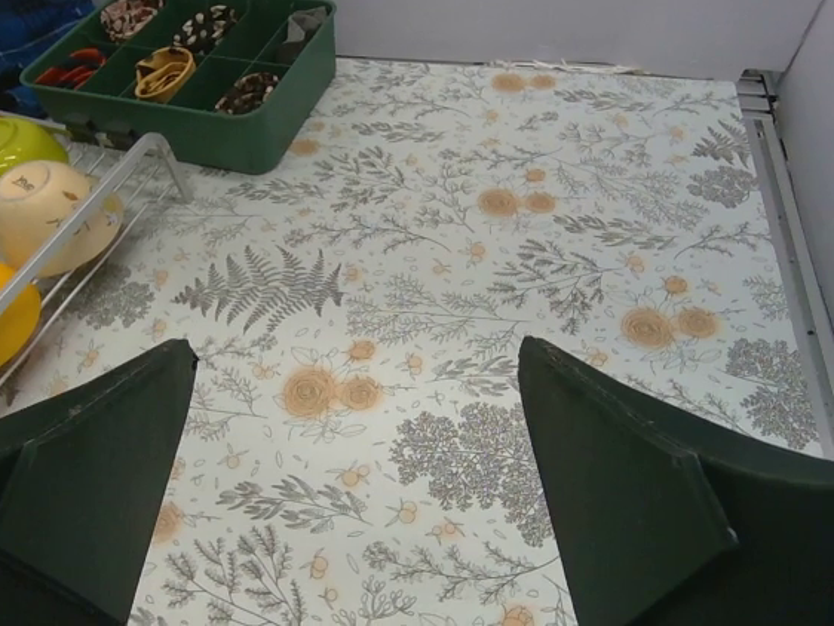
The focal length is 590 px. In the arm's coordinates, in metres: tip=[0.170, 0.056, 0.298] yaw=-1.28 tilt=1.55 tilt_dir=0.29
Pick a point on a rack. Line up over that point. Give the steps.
Rack: at (48, 254)
Spot straight below the gripper: (401, 586)
Offset right in the image ~ -0.264 m
Offset up in the image ~ 0.219 m
Image right, in the arm's axes = (cos(yaw), sin(yaw)) = (cos(-1.28), sin(-1.28)) = (0.287, -0.958)
Image up, in the arm's axes = (-sin(yaw), cos(yaw)) = (0.958, 0.287)
Move = offset right * image right + offset up * image up = -0.264 * (0.287, -0.958) + 0.219 * (0.958, 0.287) = (0.134, 0.316) m
New position = tip + move = (0.170, 0.056) + (0.134, 0.316) = (0.304, 0.372) m
Length of the move = sqrt(0.134**2 + 0.316**2) = 0.343 m
Lined up already (within 0.02 m)? 0.343 >= 0.02, so no
